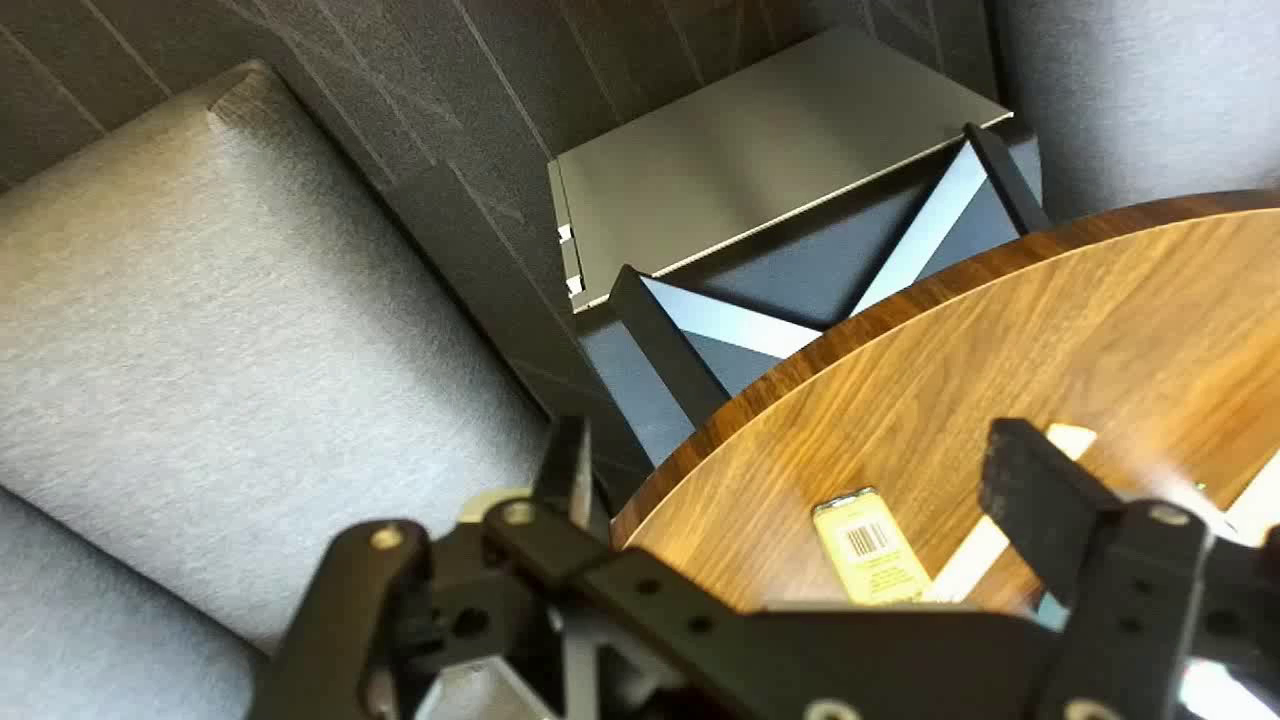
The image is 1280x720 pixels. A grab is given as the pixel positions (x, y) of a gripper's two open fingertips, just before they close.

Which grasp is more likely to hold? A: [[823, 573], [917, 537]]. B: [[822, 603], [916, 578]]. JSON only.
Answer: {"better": "A", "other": "misses"}

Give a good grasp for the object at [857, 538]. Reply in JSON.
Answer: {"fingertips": [[814, 572], [927, 536]]}

